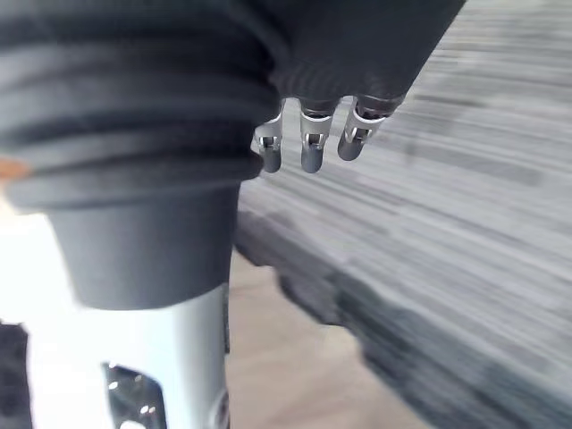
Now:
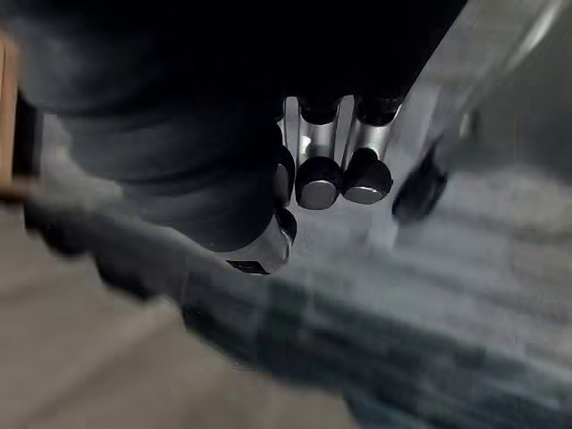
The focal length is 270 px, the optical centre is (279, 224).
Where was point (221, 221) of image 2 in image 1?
on the gripper
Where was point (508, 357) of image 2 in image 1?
out of view
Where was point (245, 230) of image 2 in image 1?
on the gripper
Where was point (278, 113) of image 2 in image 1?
on the gripper
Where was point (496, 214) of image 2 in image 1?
out of view
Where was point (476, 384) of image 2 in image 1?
out of view
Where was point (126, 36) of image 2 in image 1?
on the gripper
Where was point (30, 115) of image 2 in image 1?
hidden
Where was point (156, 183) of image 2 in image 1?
on the gripper
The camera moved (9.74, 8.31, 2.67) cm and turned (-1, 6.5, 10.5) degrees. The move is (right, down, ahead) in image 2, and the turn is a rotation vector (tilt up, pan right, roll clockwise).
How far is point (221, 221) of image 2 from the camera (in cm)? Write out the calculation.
Match in image 1: it moves with the camera, so can't triangulate
Estimated depth: about 6.5 cm
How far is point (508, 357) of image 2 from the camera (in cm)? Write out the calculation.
Match in image 1: out of view, so can't triangulate
Estimated depth: about 48.7 cm
